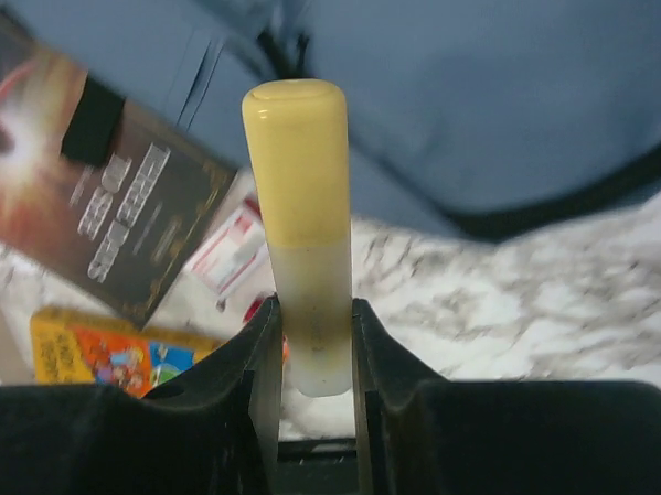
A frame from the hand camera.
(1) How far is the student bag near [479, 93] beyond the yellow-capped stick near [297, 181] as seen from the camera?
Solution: 0.08 m
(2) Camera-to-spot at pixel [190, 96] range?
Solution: 0.23 m
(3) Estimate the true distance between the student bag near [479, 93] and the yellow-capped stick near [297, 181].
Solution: 0.12 m
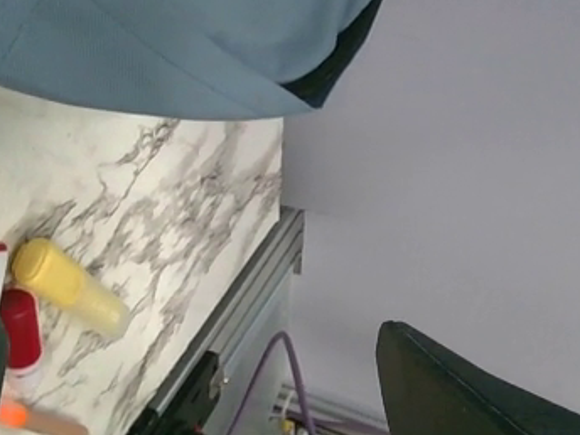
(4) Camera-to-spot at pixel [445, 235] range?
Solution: 0.67 m
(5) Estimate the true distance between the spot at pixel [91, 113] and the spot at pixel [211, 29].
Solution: 0.08 m
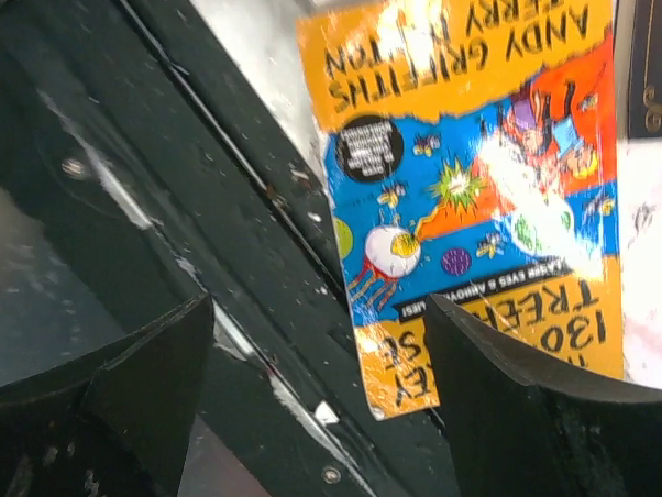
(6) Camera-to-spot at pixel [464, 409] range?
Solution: 0.10 m
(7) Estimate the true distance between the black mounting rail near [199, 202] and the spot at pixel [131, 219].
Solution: 0.04 m
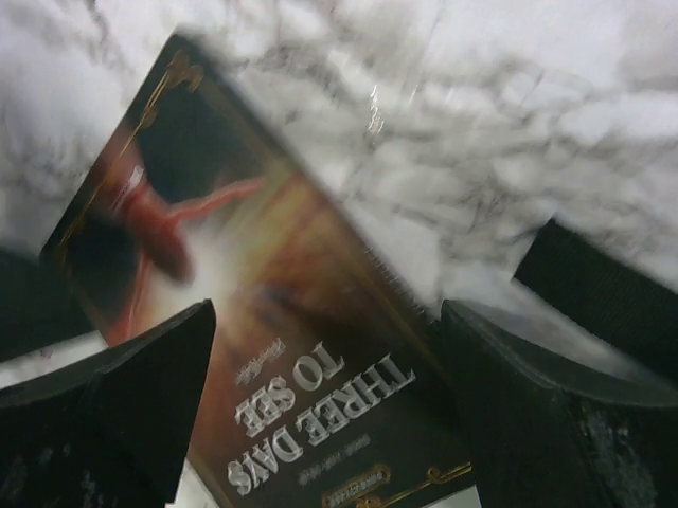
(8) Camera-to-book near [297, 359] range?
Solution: 0.17 m
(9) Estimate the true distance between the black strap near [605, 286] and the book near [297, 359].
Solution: 0.12 m
